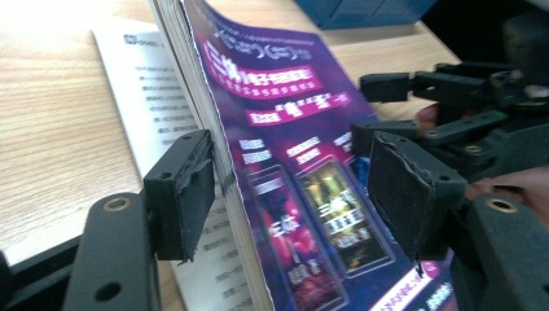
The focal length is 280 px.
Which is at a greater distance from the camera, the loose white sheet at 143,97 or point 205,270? The loose white sheet at 143,97, it's more distant.
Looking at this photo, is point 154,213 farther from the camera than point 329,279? No.
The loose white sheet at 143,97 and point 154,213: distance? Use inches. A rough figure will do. Around 4 inches.
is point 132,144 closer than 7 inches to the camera Yes.
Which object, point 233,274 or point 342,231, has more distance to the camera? Farther: point 342,231
